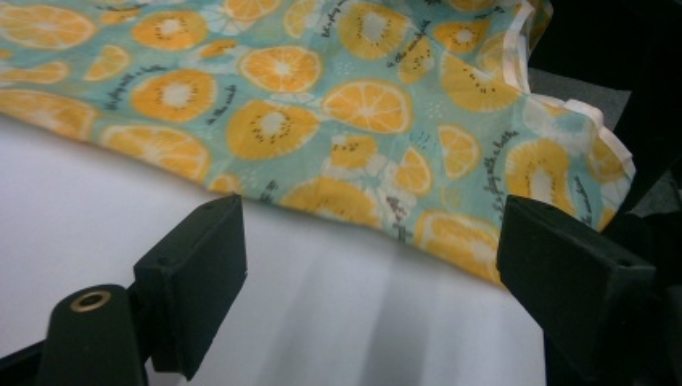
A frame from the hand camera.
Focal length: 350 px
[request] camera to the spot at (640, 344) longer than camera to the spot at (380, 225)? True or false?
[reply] False.
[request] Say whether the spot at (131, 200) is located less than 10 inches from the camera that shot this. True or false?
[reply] True.
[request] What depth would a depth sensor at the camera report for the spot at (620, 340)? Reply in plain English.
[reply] From where the picture was taken, the spot at (620, 340) is about 2.6 inches away.
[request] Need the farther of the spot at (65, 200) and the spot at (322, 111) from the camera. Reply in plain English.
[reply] In terms of distance to the camera, between the spot at (65, 200) and the spot at (322, 111) the larger belongs to the spot at (322, 111).
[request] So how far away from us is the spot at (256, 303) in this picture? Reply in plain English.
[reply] The camera's distance to the spot at (256, 303) comes out to 5.2 inches.
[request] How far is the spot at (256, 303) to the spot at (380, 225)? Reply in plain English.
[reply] The direct distance between the spot at (256, 303) and the spot at (380, 225) works out to 2.2 inches.
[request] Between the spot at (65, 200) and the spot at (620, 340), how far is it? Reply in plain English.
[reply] The 3D distance between the spot at (620, 340) and the spot at (65, 200) comes to 7.6 inches.
